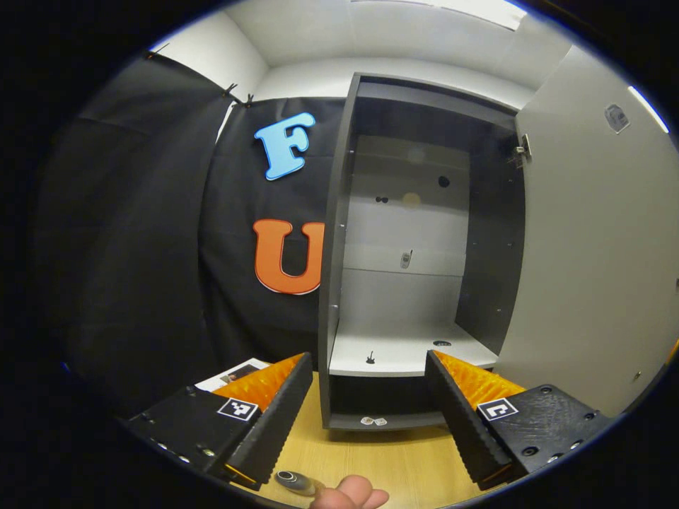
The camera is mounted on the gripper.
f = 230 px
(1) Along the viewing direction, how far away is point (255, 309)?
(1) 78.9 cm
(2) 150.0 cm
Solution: 1
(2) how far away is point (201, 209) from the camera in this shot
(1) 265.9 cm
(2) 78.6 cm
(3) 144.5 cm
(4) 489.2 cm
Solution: 2
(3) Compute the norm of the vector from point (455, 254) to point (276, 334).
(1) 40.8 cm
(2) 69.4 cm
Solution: 2
